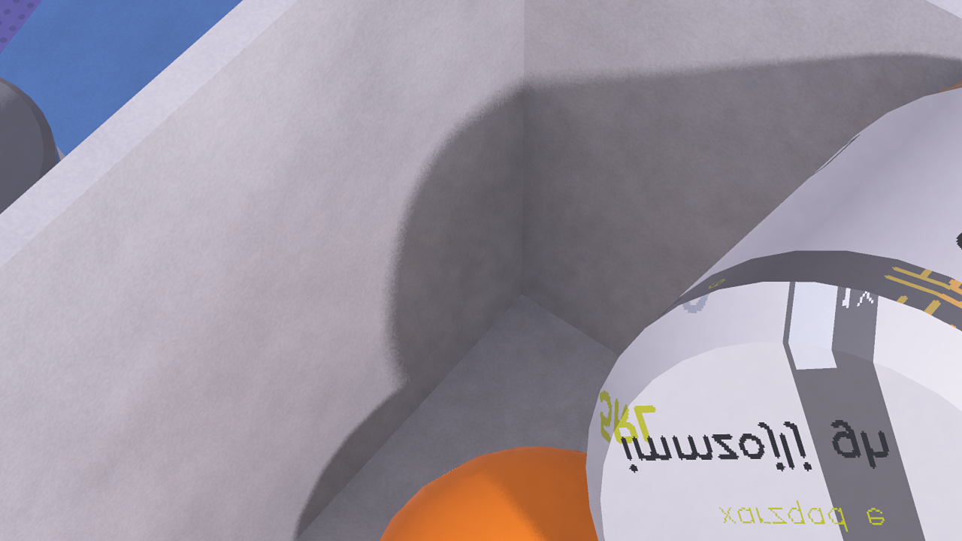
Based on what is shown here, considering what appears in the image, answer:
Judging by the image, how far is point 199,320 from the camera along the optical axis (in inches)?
14.50

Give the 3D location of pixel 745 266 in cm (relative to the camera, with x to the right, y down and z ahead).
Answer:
(3.7, -0.1, 27.1)

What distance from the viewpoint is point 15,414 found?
332mm

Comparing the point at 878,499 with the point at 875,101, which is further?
the point at 875,101

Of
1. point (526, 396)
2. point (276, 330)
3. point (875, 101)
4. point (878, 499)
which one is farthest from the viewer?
point (526, 396)

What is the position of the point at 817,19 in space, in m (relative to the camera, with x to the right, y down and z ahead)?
(0.062, -0.046, 0.357)

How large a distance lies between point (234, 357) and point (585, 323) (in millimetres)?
129

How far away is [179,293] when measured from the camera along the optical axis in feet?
1.170

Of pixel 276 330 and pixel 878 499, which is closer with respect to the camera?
pixel 878 499

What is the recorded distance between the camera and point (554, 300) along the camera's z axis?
49.5cm

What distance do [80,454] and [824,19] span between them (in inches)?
6.21

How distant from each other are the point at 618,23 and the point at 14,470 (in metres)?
0.150

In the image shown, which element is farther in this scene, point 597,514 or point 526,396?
point 526,396

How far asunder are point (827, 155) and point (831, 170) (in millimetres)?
81

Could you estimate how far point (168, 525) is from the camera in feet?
1.323

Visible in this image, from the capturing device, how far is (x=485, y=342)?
49.5 centimetres

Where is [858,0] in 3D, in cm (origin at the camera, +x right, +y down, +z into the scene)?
(6.7, -4.8, 34.7)

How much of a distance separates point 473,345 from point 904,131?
20.5 cm

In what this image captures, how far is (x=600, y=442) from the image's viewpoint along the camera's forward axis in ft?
0.938

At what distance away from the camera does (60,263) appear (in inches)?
12.57

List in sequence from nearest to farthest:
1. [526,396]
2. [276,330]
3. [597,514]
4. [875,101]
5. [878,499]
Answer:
[878,499] → [597,514] → [875,101] → [276,330] → [526,396]

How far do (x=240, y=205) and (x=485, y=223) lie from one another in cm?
11.0

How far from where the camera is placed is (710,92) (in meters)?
0.393
